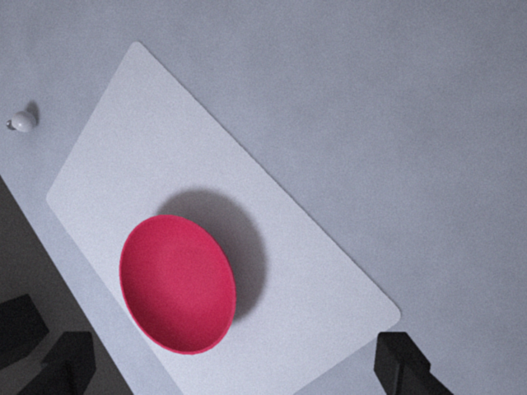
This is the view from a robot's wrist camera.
gripper advance to level with the bowl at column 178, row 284 (centimetres) = 24
estimated depth of pixel column 268, row 90 (centimetres) = 31
pixel column 377, row 201 forward separation from the gripper tips along the gripper's axis (centimetres) = 17
hand move to pixel column 496, row 66 (centimetres; count right and up and forward as positive) = +18, +11, +15
pixel column 268, row 90 left/right of gripper = right
tool-frame up/down offset to pixel column 268, row 90 (centimetres; use signs: + is up) = +9
sideways offset of the bowl from fingertips (centimetres; positive means right) = -6
